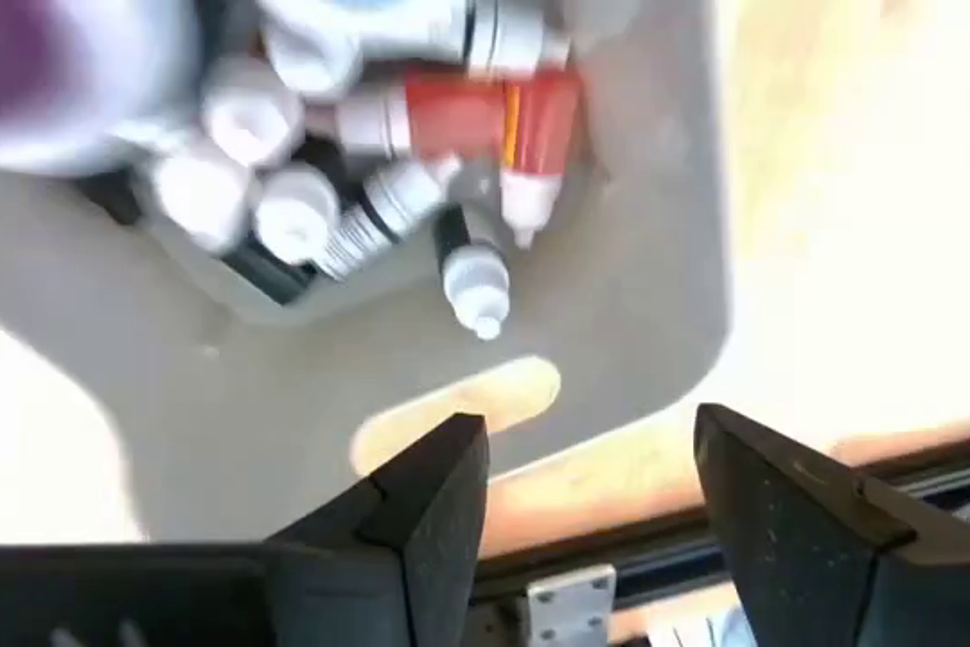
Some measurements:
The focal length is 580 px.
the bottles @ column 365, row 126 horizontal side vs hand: Left
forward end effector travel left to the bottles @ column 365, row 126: 5.5 centimetres
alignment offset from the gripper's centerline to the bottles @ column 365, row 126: Left by 5.3 centimetres and up by 5.1 centimetres
